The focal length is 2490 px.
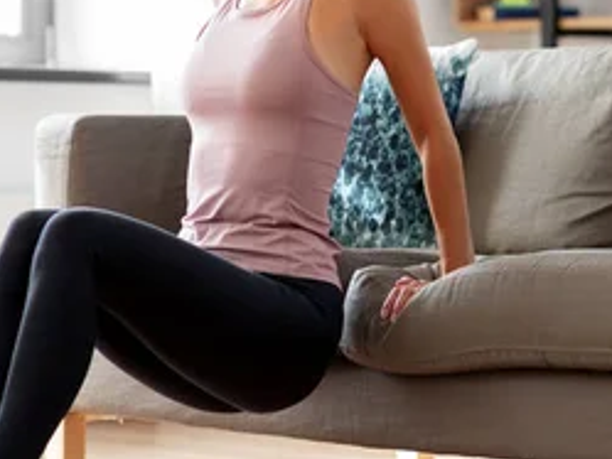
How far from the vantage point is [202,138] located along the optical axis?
10.9 ft

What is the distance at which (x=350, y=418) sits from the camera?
3.48m

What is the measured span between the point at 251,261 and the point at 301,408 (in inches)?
16.4

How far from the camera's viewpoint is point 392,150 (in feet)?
13.2

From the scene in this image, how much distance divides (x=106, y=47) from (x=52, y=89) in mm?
163

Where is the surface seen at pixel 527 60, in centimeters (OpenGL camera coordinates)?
(37, 28, -414)

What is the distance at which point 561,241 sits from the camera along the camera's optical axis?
13.0ft

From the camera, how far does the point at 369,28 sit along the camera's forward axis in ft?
10.6

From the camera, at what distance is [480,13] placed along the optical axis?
605cm

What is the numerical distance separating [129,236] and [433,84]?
18.6 inches

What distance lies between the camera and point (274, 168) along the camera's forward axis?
3.23 m

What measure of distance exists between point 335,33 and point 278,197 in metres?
0.23

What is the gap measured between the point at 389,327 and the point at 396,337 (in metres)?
0.02

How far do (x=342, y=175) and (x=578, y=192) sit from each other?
1.28ft

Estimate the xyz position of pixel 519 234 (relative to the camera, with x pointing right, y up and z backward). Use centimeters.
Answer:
(34, -1, -400)

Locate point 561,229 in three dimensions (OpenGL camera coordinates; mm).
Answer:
(405, 0, -3965)

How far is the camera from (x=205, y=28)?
3385 mm

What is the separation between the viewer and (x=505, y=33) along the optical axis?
626cm
